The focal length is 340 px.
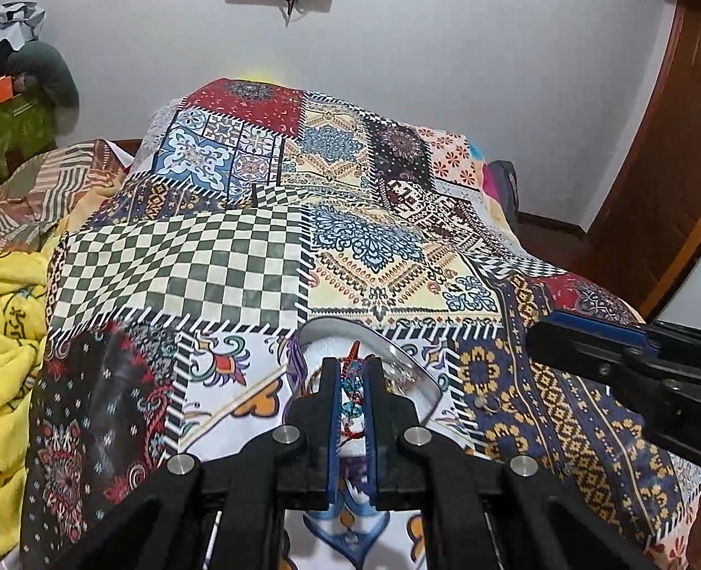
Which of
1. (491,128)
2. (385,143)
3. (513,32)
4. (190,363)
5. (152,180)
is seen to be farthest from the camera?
(491,128)

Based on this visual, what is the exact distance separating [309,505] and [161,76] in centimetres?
153.9

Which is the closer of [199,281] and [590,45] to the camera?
[199,281]

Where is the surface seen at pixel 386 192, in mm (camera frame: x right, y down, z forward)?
(66, -167, 600)

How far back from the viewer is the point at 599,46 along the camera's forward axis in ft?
3.562

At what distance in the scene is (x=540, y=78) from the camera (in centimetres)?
124.8

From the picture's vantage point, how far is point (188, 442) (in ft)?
0.536

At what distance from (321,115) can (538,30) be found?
50.93 inches

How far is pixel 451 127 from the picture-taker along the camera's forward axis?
1.427 metres

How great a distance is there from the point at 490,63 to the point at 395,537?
1.652 meters

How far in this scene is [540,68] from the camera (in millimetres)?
1208

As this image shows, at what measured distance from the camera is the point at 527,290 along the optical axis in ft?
1.037

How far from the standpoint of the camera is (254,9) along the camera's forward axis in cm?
95.2

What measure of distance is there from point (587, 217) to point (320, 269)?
7.524 feet

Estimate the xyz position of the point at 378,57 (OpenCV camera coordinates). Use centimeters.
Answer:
(10.9, -92.2, 116.9)

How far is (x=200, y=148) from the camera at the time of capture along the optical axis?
486mm

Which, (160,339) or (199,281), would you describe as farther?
(199,281)

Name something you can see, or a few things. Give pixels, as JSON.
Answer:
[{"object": "round clear dish", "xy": [408, 376]}]
